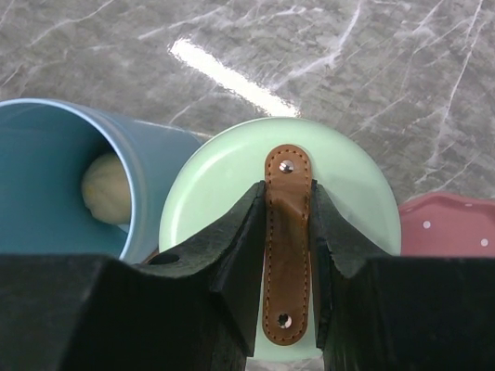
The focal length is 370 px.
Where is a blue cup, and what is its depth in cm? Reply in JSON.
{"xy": [48, 139], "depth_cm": 22.8}
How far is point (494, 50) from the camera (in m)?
0.326
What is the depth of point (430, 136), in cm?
32.6
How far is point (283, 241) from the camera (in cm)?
14.6
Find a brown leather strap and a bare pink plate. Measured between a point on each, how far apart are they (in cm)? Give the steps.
Brown leather strap: pixel (288, 172), depth ≈ 14.9 cm
Bare pink plate: pixel (443, 224), depth ≈ 31.4 cm
Difference across the image ≈ 14.1 cm
Depth difference = 31.4 − 14.9 = 16.5 cm
Total distance = √(difference across the image² + depth difference²) = √(14.1² + 16.5²) = 21.7 cm
